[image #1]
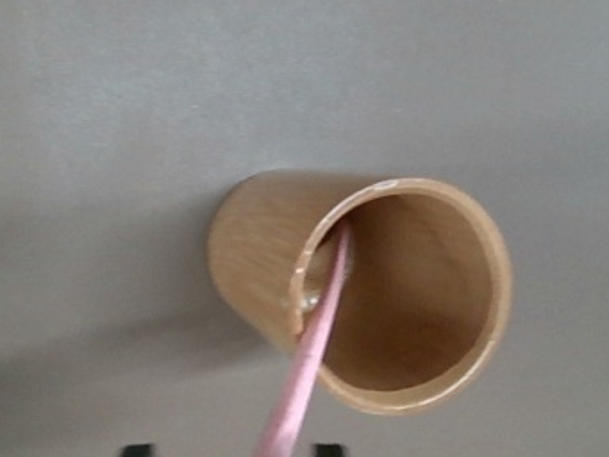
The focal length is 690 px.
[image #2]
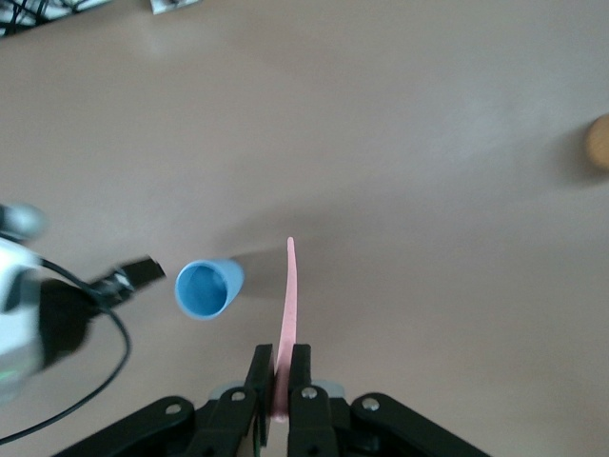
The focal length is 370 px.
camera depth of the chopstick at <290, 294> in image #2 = 0.222 metres
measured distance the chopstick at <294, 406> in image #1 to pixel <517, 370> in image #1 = 0.240 metres
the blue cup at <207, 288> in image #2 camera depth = 0.568 metres
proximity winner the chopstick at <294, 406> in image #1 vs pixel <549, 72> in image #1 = the chopstick at <294, 406> in image #1
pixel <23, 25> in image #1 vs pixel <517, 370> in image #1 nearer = pixel <23, 25> in image #1
